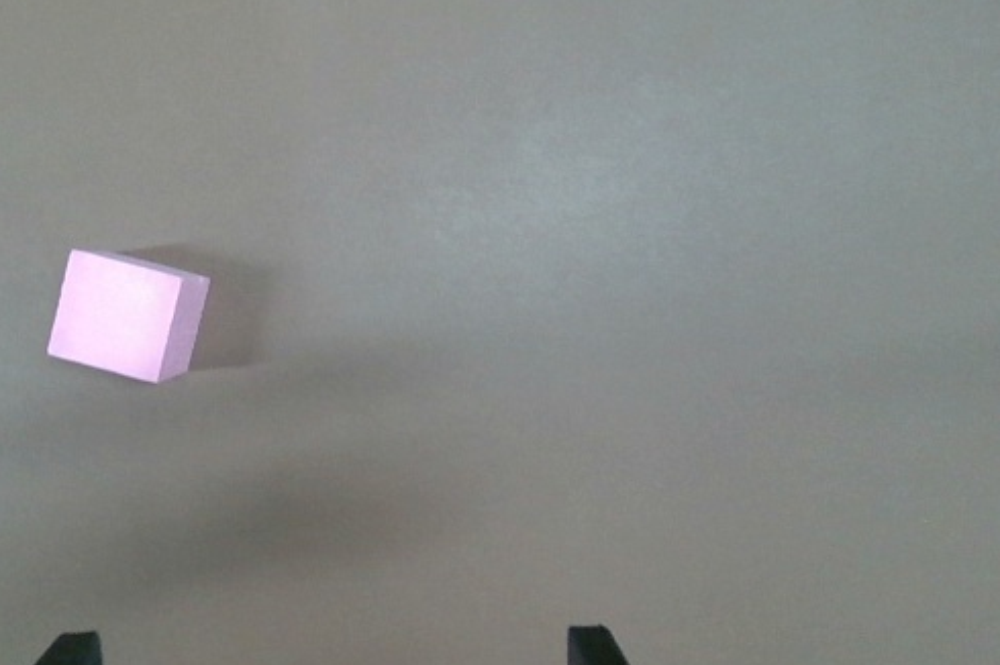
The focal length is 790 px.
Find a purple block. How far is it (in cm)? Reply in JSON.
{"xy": [129, 313], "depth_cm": 41.9}
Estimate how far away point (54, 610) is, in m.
0.501
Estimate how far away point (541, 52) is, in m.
0.457
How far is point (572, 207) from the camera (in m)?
0.464
